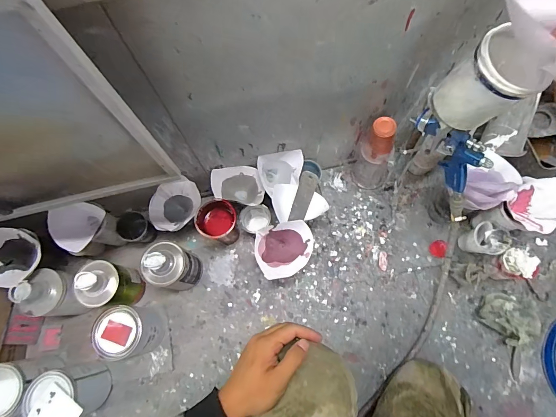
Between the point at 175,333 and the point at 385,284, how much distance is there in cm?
52.6

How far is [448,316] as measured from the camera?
75.5 cm

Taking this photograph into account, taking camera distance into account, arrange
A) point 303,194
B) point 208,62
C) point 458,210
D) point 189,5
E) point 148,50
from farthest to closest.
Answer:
point 458,210 > point 303,194 > point 208,62 > point 148,50 > point 189,5

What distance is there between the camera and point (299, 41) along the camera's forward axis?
0.44 metres

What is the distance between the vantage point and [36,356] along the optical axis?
728mm

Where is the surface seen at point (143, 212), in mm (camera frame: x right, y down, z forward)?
(-347, 10, 813)

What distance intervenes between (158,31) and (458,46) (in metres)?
0.48

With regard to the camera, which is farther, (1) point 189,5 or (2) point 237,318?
(2) point 237,318

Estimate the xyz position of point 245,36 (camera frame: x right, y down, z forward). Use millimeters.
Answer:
(-42, -228, 417)

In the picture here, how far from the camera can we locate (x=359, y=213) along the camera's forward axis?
829 mm

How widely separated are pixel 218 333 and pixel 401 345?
0.43m

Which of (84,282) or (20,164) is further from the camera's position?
(84,282)

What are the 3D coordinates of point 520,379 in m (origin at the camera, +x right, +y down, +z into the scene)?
(0.546, 0.385, 0.710)

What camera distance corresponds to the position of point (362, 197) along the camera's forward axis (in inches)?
33.07

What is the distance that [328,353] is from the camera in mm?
423

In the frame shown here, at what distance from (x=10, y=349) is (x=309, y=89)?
0.85 m

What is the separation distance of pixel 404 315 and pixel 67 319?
0.83 m

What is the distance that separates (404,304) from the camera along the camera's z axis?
2.518 feet

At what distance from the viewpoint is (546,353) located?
0.72 metres

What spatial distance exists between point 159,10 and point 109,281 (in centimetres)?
53.6

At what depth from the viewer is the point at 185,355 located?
2.456 feet

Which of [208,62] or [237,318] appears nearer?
[208,62]

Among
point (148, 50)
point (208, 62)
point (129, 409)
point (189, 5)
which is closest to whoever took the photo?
point (189, 5)
